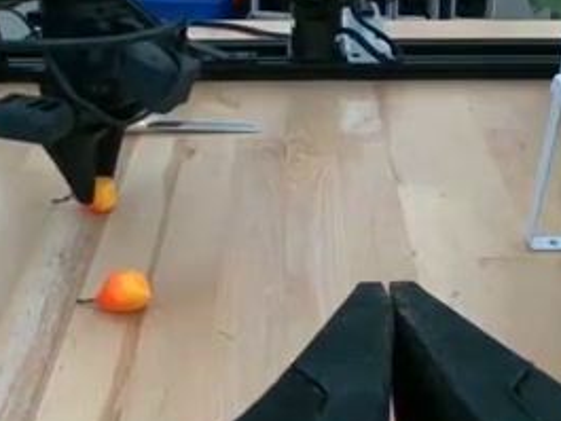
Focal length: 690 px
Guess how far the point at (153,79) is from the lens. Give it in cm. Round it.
Around 47 centimetres
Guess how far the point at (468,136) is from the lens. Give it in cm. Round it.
Around 64 centimetres
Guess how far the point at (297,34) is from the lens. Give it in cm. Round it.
Around 74 centimetres
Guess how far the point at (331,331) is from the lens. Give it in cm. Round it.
Around 9 centimetres
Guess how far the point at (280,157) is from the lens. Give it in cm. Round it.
Around 62 centimetres
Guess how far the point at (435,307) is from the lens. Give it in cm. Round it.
Around 9 centimetres
